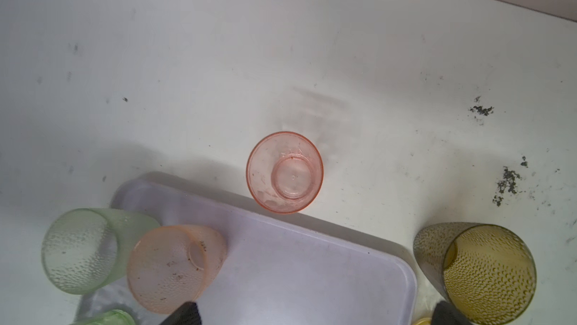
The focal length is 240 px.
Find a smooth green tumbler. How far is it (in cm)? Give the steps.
Position in the image: (92, 238)
Edge pixels: (57, 219), (126, 267)
Apparent span = √((126 − 57)² + (267 − 219)²) = 84 px
Actual span ≈ 7.6 cm
Depth = focal length × actual span / apparent span = 240 × 7.6 / 84 = 21.7 cm
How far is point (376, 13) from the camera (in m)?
0.32
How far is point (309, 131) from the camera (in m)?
0.31
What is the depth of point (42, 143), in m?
0.31
